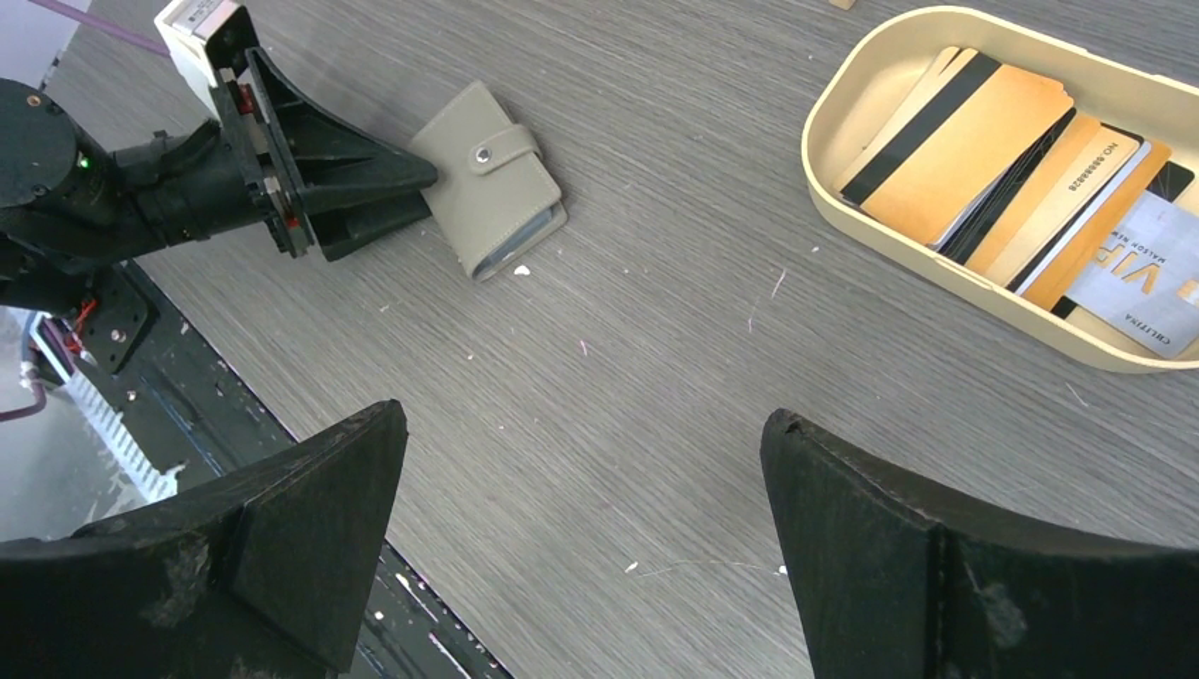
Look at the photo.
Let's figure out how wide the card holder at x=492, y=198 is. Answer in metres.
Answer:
0.080 m
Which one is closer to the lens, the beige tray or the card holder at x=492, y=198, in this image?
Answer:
The beige tray, by the look of it.
